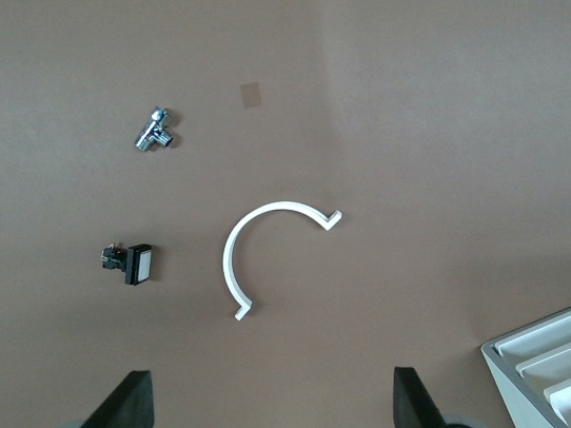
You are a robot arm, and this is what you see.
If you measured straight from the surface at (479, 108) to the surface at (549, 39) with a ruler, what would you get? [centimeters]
11.7 cm
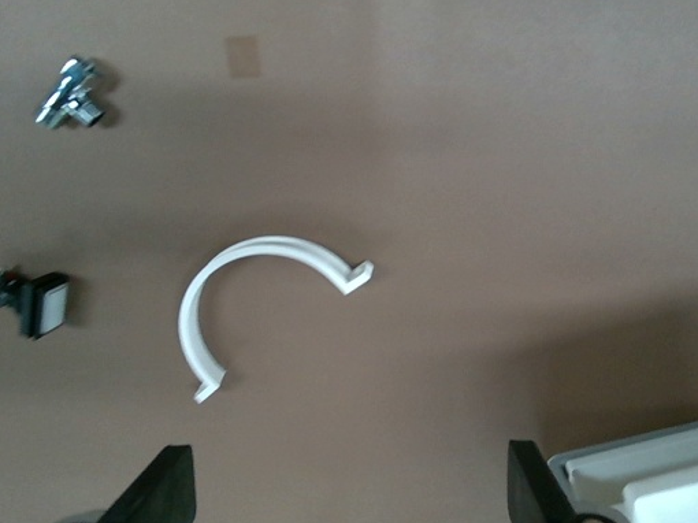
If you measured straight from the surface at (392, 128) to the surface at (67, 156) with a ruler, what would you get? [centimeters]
25.9 cm
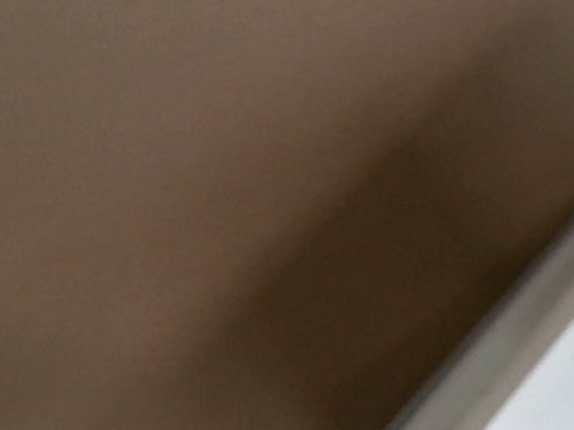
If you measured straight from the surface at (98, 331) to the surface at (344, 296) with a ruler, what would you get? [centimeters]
13.1 cm
